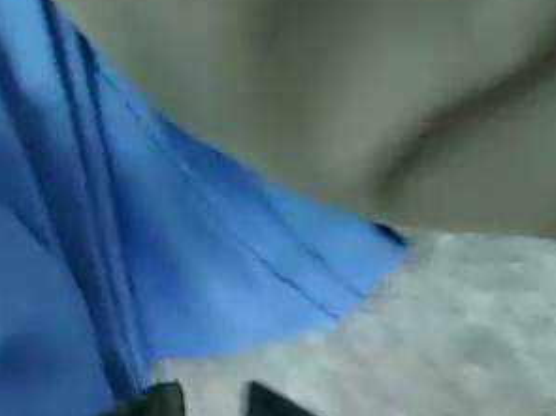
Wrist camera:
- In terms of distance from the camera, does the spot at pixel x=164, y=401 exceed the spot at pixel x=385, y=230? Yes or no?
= No.
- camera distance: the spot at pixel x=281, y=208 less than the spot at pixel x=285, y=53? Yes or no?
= No.
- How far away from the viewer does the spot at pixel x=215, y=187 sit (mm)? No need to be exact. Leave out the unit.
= 148
